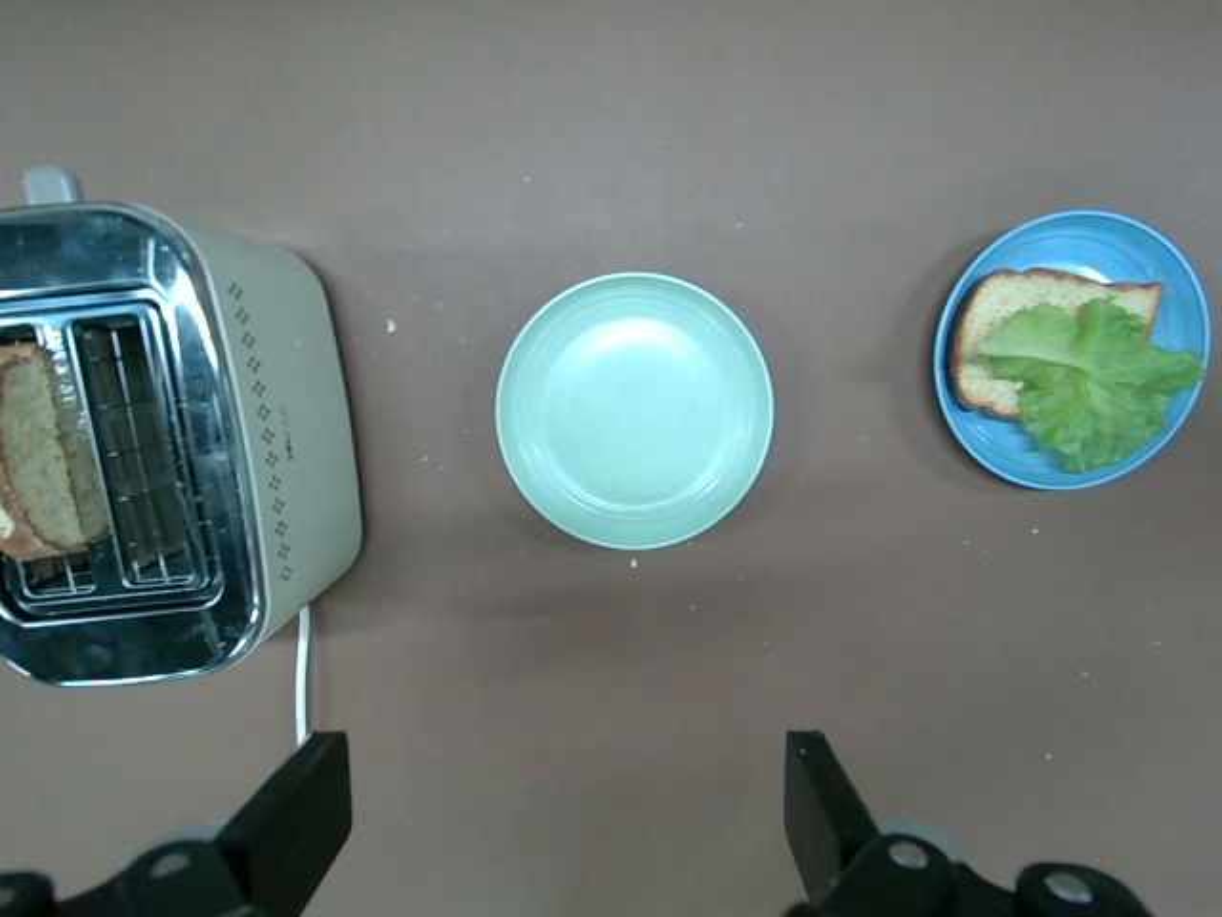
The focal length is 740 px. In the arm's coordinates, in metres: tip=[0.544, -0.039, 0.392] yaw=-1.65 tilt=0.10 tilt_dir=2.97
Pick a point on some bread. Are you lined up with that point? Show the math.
Bread: at (52, 501)
Spot straight below the gripper: (608, 451)
Offset right in the picture ≈ -0.268 m
Offset up in the picture ≈ 0.012 m (measured in the arm's xy plane; from this camera angle, the point appears below the landing spot)
Picture right, in the arm's axes = (cos(yaw), sin(yaw)) = (cos(-1.65), sin(-1.65)) = (-0.079, -0.997)
Picture up, in the arm's axes = (-sin(yaw), cos(yaw)) = (0.997, -0.079)
Move = offset right × picture right + offset up × picture up = -0.268 × (-0.079, -0.997) + 0.012 × (0.997, -0.079) = (0.033, 0.266) m
Target = tip + move = (0.544, -0.039) + (0.033, 0.266) = (0.577, 0.227) m
Length of the move = √(0.033² + 0.266²) = 0.268 m
Lined up (within 0.02 m)? 0.268 ≥ 0.02, so no
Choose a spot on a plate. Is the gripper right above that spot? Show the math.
Plate: at (634, 392)
Spot straight below the gripper: (608, 451)
Offset right in the picture ≈ 0.020 m
Offset up in the picture ≈ 0.043 m
Picture right, in the arm's axes = (cos(yaw), sin(yaw)) = (cos(-1.65), sin(-1.65)) = (-0.079, -0.997)
Picture up, in the arm's axes = (-sin(yaw), cos(yaw)) = (0.997, -0.079)
Move = offset right × picture right + offset up × picture up = 0.020 × (-0.079, -0.997) + 0.043 × (0.997, -0.079) = (0.041, -0.023) m
Target = tip + move = (0.544, -0.039) + (0.041, -0.023) = (0.585, -0.062) m
Length of the move = √(0.041² + (-0.023)²) = 0.047 m
Lined up (within 0.02 m)? 0.047 ≥ 0.02, so no
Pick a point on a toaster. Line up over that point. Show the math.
Toaster: at (188, 335)
Spot straight below the gripper: (608, 451)
Offset right in the picture ≈ -0.204 m
Offset up in the picture ≈ 0.090 m
Picture right, in the arm's axes = (cos(yaw), sin(yaw)) = (cos(-1.65), sin(-1.65)) = (-0.079, -0.997)
Picture up, in the arm's axes = (-sin(yaw), cos(yaw)) = (0.997, -0.079)
Move = offset right × picture right + offset up × picture up = -0.204 × (-0.079, -0.997) + 0.090 × (0.997, -0.079) = (0.106, 0.196) m
Target = tip + move = (0.544, -0.039) + (0.106, 0.196) = (0.650, 0.157) m
Length of the move = √(0.106² + 0.196²) = 0.223 m
Lined up to begin with (within 0.02 m)? 0.223 ≥ 0.02, so no
